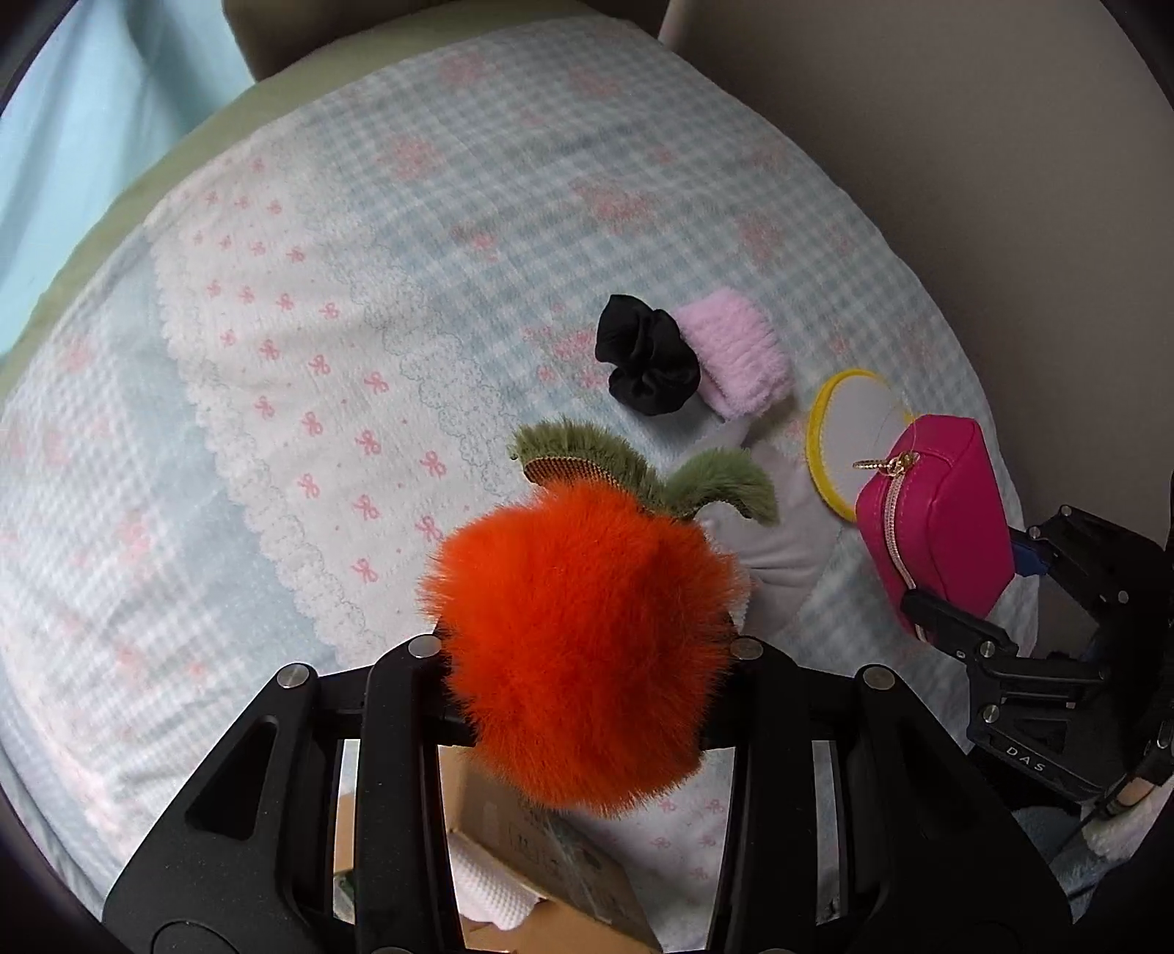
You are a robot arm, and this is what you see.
**Question:** After a 90-degree clockwise rotation of the image, is the pink pouch positioned above or below the orange pompom?
A. below
B. above
**Answer:** A.

**Question:** If the image were rotated 90 degrees counterclockwise, would the black scrunchie be below or above the pink pouch?
A. below
B. above
**Answer:** A.

**Question:** A graduated filter darkens the photo progressively toward its top edge. Which of the black scrunchie or the pink pouch gets darkened more?
A. the black scrunchie
B. the pink pouch
**Answer:** A.

**Question:** Ranked by vertical place in the image, with rank 1 nearest the top edge, which of the pink pouch or the black scrunchie has the higher-numbered rank?
A. the pink pouch
B. the black scrunchie
**Answer:** A.

